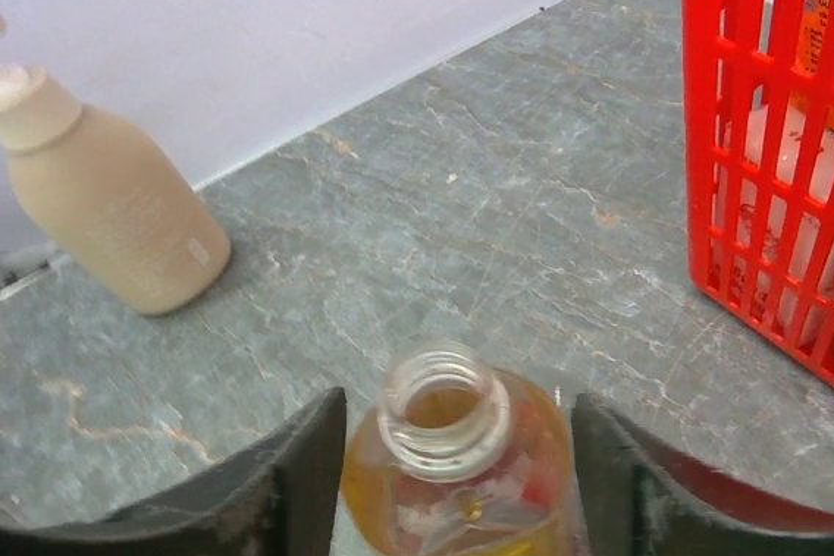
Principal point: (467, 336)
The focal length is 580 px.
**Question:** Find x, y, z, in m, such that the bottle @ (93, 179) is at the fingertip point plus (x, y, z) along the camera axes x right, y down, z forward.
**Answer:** (-0.216, -0.109, 0.183)

